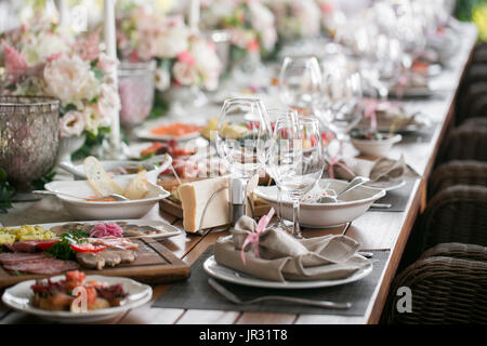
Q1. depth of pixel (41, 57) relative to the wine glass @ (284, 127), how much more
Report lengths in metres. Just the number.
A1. 0.63

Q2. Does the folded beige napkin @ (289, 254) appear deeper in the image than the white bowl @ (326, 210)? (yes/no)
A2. No.

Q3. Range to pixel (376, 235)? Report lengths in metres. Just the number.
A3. 2.03

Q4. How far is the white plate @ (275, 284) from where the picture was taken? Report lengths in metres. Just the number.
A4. 1.71

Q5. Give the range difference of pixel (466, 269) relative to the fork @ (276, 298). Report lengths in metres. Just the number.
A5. 0.44

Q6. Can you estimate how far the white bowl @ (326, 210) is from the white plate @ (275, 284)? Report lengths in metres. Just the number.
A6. 0.33

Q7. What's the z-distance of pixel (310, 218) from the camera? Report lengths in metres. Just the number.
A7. 2.02

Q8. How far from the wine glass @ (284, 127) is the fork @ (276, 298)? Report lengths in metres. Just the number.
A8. 0.32

